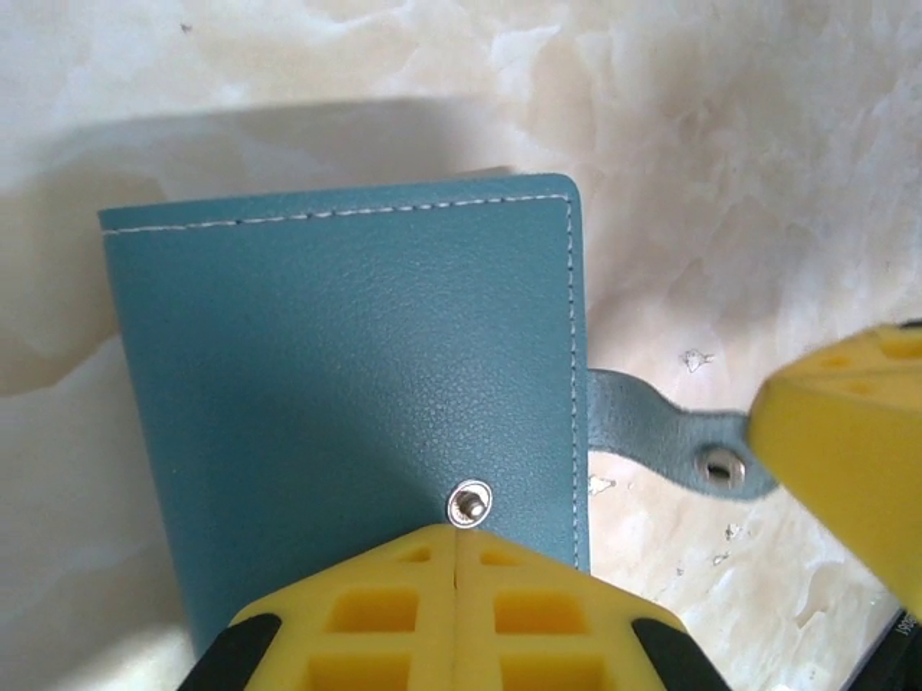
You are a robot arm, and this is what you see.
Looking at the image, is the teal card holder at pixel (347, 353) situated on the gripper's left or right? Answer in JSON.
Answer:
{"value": "left"}
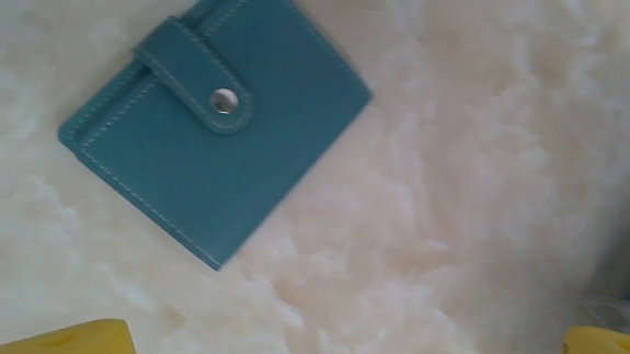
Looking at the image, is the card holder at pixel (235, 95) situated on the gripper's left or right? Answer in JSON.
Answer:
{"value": "left"}
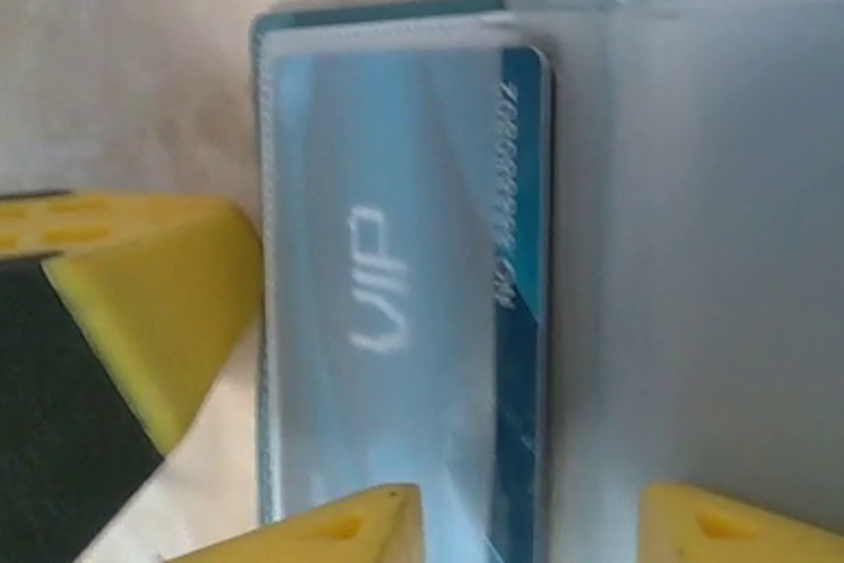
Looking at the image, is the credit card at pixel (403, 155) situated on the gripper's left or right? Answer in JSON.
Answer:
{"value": "left"}
